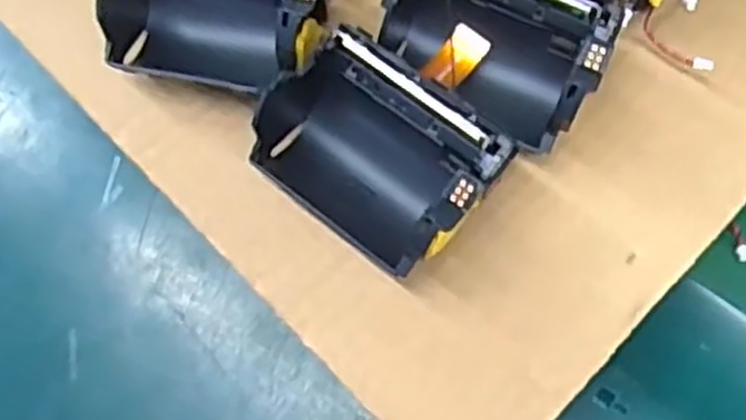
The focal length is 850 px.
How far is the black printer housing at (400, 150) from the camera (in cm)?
26.8
